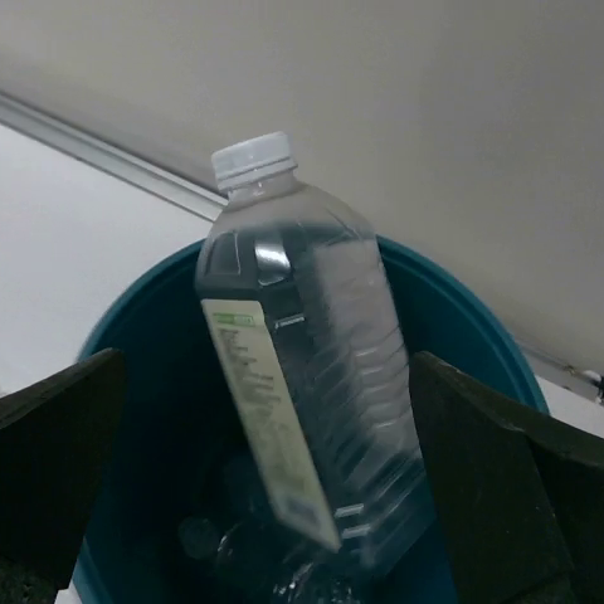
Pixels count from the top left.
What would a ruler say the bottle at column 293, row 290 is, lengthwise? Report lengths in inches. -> It measures roughly 9.0 inches.
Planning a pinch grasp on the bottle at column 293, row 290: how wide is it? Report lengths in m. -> 0.093 meters
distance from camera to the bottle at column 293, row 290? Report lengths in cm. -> 22.7 centimeters or so.
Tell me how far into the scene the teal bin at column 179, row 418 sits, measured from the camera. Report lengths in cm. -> 34.1 centimeters.
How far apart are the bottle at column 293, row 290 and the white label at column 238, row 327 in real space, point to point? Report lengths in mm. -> Estimated: 34 millimeters.
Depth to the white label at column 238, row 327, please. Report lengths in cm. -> Approximately 23.9 centimeters.
